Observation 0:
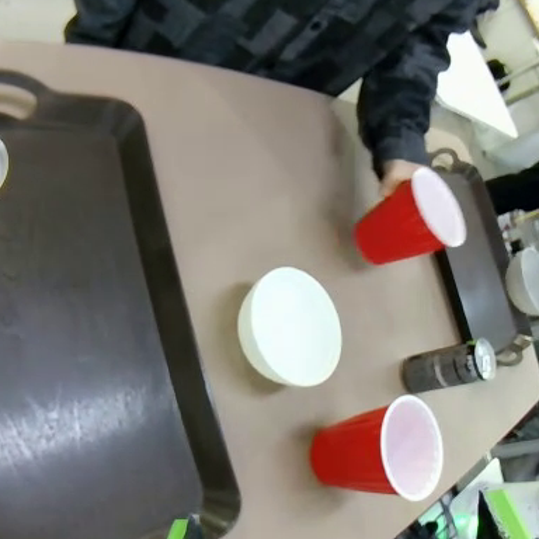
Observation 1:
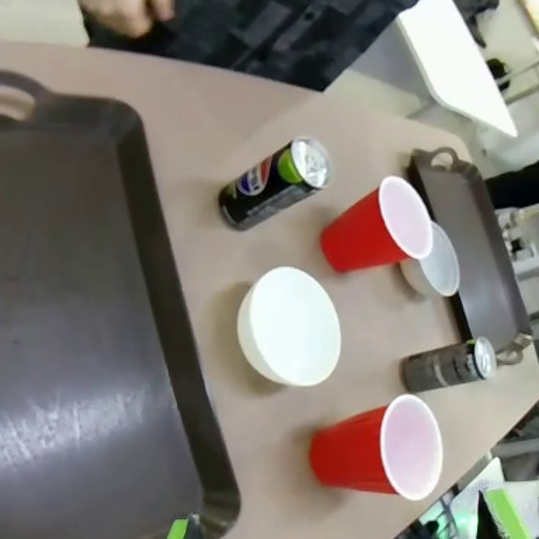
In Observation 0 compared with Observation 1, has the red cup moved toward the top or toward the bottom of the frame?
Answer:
toward the top
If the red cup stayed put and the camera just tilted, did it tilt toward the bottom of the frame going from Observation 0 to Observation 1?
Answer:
no
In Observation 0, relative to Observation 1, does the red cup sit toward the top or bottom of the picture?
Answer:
top
